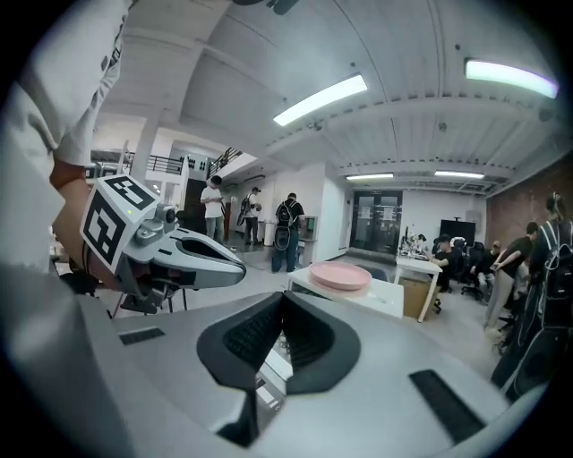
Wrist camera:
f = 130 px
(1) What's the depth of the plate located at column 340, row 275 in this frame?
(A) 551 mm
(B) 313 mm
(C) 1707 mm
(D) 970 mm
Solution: A
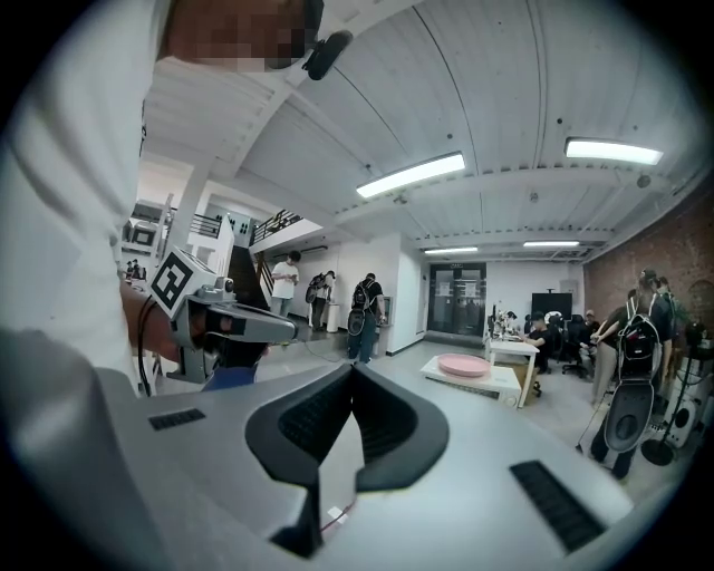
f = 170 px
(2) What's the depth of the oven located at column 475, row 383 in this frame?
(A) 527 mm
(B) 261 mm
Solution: A
